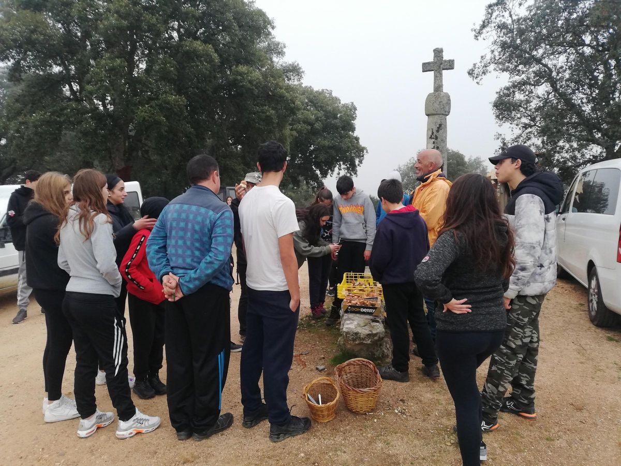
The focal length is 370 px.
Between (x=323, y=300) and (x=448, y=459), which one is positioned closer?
(x=448, y=459)

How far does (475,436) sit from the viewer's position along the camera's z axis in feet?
6.79

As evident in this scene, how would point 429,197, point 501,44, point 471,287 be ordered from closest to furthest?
point 471,287
point 429,197
point 501,44

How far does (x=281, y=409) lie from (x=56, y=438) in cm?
173

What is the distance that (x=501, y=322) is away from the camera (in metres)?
2.05

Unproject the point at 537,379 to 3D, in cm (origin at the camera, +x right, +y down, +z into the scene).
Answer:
(212, 137, 347)

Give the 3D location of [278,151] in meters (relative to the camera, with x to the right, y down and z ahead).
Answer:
(-0.22, -0.56, 2.57)

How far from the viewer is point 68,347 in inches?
115

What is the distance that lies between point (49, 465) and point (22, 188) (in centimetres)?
415

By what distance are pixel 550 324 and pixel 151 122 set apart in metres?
12.3

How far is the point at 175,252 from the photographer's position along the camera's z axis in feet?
8.08

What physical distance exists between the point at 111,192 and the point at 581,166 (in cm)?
1412

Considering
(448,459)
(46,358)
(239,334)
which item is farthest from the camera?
(239,334)

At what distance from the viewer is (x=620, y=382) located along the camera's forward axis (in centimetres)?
340

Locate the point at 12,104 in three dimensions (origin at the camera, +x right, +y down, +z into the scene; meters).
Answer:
(-10.63, -4.56, 13.20)

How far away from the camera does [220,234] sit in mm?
2420

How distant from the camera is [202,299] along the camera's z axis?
8.15ft

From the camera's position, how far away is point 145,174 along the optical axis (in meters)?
16.6

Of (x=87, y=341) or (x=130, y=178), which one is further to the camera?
(x=130, y=178)

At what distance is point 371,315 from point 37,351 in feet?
13.2

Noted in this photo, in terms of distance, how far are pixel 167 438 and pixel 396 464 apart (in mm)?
1629

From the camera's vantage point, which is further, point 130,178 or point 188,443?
point 130,178

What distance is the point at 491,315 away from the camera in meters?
2.03
